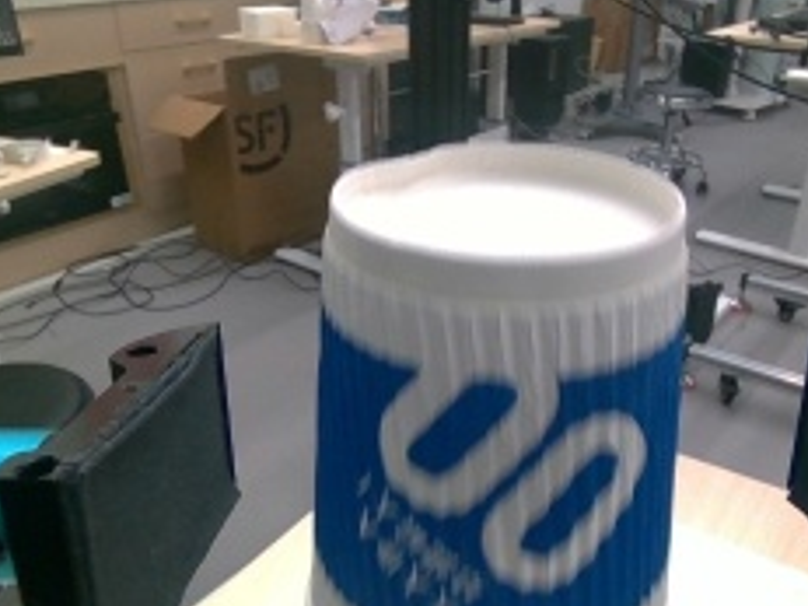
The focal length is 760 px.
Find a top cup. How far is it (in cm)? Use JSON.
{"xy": [498, 467], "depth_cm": 11.4}
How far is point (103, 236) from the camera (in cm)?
260.1
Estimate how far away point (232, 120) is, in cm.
236.1
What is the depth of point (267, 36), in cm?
211.2
